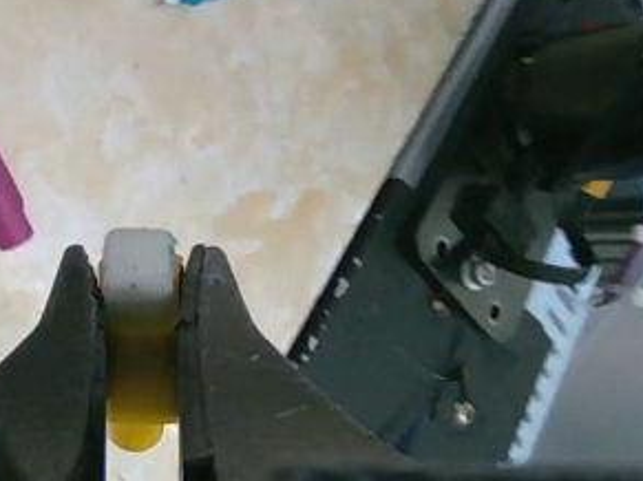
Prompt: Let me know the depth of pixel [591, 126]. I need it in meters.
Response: Around 0.383 m.

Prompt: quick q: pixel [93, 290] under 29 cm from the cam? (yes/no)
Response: yes

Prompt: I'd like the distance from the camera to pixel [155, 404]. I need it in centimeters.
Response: About 13.2 cm from the camera.

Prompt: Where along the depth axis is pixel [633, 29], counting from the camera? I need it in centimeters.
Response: 37.8 cm or so.

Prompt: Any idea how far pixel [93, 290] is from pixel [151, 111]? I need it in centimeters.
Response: Roughly 17.7 cm.

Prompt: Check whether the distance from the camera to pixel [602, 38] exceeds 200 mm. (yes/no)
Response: yes

